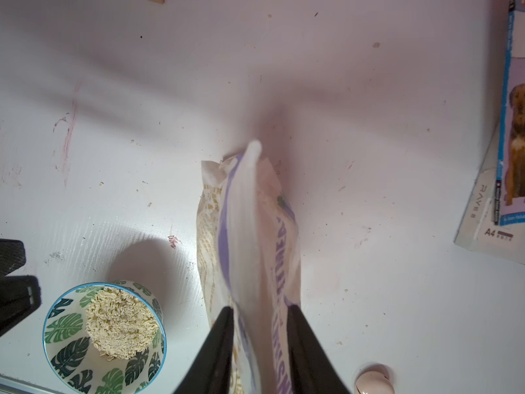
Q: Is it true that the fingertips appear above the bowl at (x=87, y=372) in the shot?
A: Yes.
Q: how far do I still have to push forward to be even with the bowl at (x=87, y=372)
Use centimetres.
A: Looks like 6.9 centimetres.
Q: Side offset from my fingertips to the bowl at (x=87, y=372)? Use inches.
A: Just about 7.3 inches left.
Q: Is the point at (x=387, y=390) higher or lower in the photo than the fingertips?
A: The point at (x=387, y=390) is lower in the photo.
